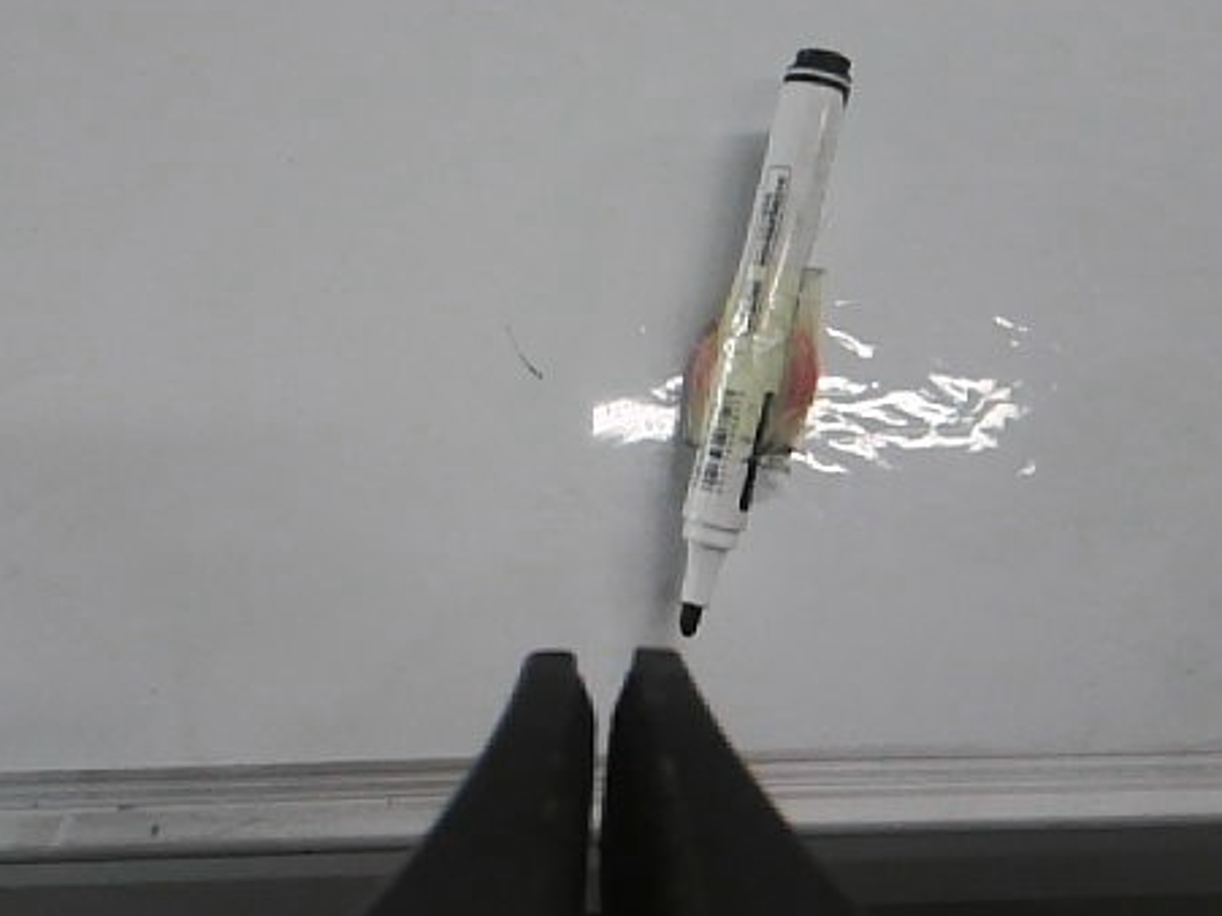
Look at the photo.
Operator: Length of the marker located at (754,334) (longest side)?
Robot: Approximately 0.14 meters.
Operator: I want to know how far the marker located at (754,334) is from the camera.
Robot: Approximately 0.30 meters.
